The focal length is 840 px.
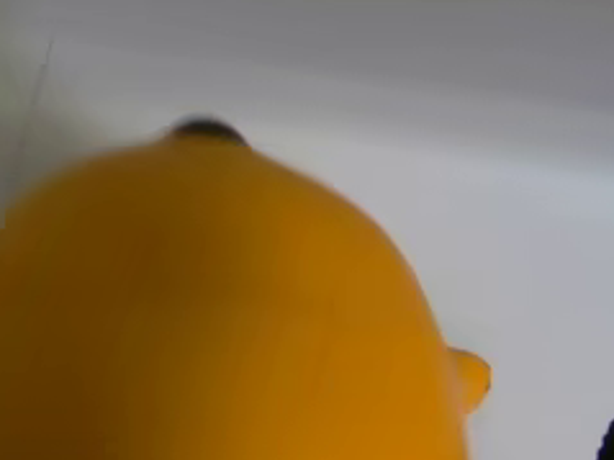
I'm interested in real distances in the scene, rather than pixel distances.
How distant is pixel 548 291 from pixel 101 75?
0.126m

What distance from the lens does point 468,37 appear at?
0.240m

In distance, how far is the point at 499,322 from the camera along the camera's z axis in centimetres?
20.6

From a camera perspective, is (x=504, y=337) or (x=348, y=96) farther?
(x=348, y=96)

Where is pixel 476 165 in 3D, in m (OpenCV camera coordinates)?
(0.042, -0.017, 0.223)

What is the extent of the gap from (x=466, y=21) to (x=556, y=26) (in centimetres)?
2.4

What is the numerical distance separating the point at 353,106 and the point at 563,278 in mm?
67

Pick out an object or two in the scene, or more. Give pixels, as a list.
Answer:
- rounded orange toy (170, 407)

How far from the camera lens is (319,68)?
231 mm

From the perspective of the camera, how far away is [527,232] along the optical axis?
8.54 inches

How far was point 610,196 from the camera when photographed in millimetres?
224

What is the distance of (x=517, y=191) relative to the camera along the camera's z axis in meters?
0.221

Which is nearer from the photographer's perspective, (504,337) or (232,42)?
(504,337)

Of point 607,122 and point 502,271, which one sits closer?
point 502,271

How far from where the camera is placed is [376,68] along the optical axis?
0.232 metres

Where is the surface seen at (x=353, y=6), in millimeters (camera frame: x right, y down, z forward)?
(12, -64, 241)

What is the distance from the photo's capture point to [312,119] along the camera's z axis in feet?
0.734
